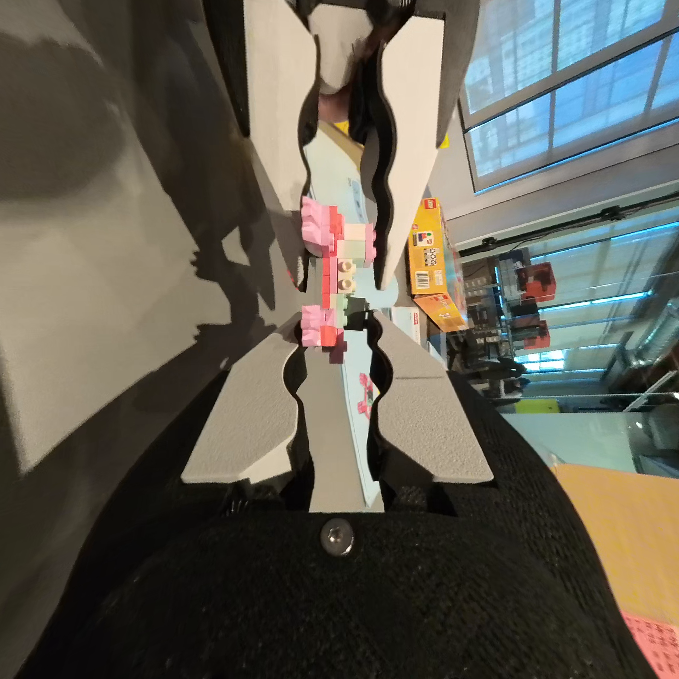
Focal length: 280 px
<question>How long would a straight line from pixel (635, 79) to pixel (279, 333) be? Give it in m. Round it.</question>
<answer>3.8</answer>
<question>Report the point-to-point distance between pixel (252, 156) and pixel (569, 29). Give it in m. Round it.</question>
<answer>3.4</answer>
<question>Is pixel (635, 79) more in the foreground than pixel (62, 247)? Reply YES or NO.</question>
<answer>NO</answer>
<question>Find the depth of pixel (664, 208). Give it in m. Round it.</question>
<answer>2.7</answer>
